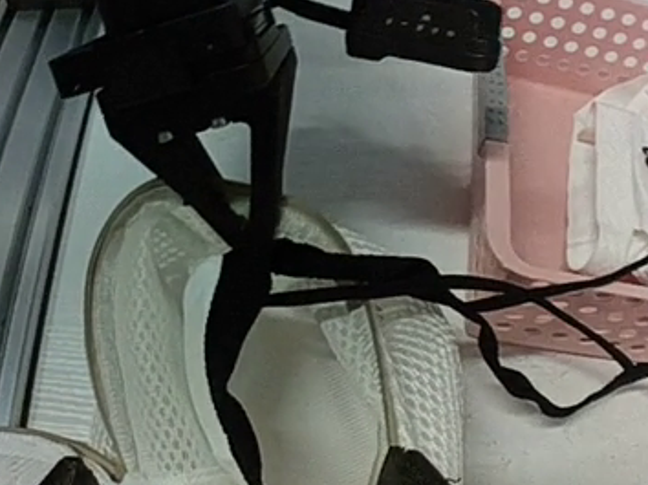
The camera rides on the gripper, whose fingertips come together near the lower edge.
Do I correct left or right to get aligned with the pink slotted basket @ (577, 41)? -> Right.
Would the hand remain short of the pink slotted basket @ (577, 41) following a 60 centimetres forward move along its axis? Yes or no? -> No.
